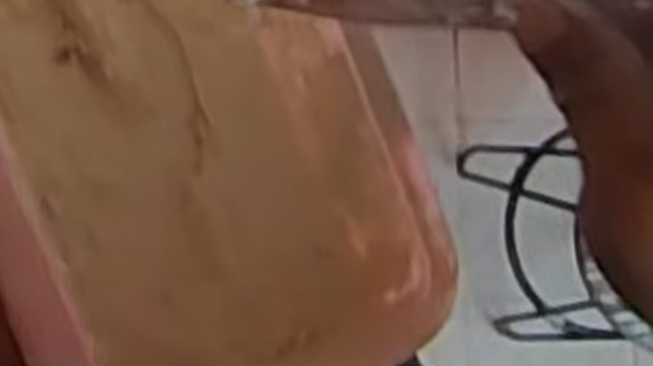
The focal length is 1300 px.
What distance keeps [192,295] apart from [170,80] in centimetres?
6.3

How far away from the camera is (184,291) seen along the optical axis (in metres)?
0.382

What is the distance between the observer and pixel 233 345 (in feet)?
1.238

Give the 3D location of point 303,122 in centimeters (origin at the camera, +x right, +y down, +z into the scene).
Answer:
(-0.7, -1.8, 38.8)

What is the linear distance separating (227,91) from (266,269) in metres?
0.054

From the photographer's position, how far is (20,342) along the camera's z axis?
36.3 centimetres

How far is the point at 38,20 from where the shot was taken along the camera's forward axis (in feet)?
1.225

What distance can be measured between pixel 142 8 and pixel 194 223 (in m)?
0.065

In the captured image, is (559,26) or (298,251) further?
(298,251)

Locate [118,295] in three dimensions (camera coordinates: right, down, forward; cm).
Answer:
(-6.0, 3.3, 37.7)

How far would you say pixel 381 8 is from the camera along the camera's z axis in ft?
1.052

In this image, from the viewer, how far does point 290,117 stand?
38.8cm

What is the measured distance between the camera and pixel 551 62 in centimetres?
30.7

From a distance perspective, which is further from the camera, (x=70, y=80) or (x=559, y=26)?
(x=70, y=80)

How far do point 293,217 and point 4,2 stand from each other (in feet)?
0.348

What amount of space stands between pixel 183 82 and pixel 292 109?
3.3 cm

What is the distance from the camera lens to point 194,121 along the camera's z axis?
1.261 feet

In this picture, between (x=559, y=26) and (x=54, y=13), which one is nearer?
(x=559, y=26)

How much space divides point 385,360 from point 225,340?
5.7 centimetres

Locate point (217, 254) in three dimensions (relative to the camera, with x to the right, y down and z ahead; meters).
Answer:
(-0.032, 0.021, 0.385)

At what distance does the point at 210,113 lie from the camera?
385 millimetres
